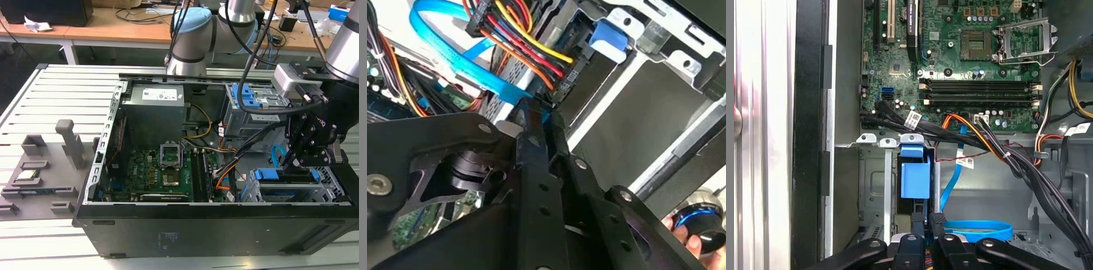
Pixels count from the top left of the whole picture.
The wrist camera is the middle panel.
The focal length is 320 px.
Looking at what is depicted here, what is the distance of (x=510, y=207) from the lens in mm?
85

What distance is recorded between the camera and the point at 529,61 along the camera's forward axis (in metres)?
0.15

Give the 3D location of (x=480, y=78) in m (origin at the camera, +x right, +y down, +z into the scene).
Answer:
(-0.032, -0.027, 0.154)

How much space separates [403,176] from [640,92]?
0.21 m

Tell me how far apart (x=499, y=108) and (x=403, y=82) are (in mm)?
104

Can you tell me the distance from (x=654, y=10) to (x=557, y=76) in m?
0.05

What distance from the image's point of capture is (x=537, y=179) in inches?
3.66

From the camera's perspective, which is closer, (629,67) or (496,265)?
(496,265)

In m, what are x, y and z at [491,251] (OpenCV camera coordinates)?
(-0.012, 0.026, 0.070)

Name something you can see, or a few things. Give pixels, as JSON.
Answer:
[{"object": "orange-red-black wire plug", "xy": [560, 76]}]

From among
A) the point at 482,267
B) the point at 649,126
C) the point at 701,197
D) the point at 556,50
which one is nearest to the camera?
the point at 482,267

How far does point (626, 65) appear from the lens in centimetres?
15.7

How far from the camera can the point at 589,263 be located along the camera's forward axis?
8.3cm

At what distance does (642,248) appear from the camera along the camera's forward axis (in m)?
0.11

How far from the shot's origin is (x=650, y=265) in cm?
10.5

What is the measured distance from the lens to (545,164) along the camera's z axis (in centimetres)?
10.7

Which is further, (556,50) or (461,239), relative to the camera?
(556,50)

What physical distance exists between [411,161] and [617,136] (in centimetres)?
19.6
